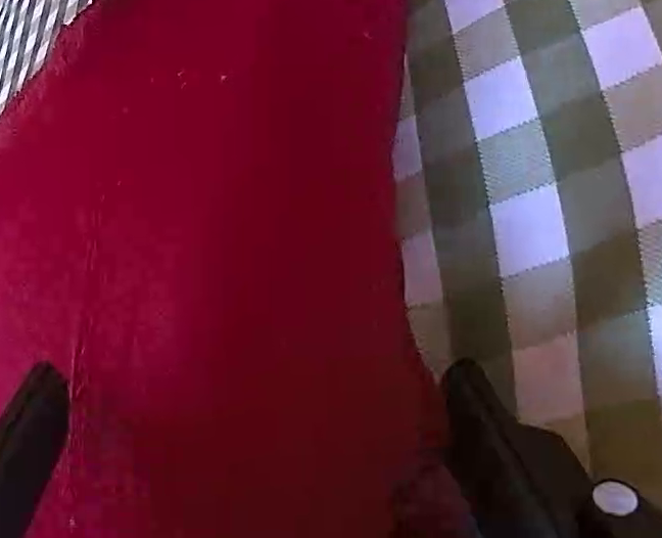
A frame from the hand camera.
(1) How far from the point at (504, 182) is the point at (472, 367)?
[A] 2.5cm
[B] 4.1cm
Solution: [B]
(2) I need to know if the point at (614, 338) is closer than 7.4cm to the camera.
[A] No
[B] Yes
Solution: [A]
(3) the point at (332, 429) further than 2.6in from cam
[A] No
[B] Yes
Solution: [B]
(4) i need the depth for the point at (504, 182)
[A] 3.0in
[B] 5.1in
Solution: [B]
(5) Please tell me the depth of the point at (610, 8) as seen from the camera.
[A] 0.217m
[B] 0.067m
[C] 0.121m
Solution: [C]
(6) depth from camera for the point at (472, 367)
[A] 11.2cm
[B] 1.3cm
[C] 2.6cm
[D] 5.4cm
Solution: [A]
